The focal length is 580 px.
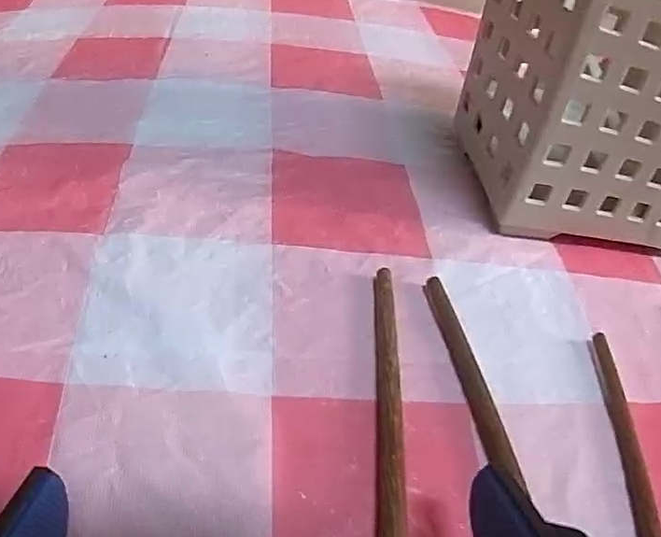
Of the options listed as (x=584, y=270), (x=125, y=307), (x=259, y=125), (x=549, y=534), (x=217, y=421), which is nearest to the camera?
(x=549, y=534)

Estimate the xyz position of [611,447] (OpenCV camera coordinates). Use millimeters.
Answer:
(88, 52, 156)

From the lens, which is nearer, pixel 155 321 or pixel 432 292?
pixel 155 321

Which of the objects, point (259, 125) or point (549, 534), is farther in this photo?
point (259, 125)

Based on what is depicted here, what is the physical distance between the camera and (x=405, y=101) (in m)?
0.284

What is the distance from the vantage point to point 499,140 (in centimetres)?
21.5

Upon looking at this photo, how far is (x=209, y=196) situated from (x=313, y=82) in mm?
109

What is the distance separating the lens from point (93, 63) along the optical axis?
0.270 m

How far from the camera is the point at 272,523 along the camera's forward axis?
124mm

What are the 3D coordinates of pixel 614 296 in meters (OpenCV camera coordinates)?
(0.112, 0.009, 0.206)

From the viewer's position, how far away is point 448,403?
158mm

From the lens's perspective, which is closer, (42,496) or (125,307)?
(42,496)

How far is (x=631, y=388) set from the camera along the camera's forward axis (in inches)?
6.87

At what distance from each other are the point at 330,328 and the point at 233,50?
0.194 m

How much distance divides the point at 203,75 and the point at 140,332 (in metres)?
0.163

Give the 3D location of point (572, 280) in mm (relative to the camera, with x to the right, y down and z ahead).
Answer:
(93, 3, 207)

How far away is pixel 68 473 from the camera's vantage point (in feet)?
0.401

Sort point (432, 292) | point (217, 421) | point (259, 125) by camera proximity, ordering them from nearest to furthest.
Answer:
point (217, 421), point (432, 292), point (259, 125)

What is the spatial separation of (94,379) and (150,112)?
139mm

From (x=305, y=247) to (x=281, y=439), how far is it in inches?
2.84

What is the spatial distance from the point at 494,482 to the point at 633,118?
141mm

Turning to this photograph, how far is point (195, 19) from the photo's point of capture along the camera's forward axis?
1.072ft

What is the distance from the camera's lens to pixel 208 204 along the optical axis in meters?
0.200
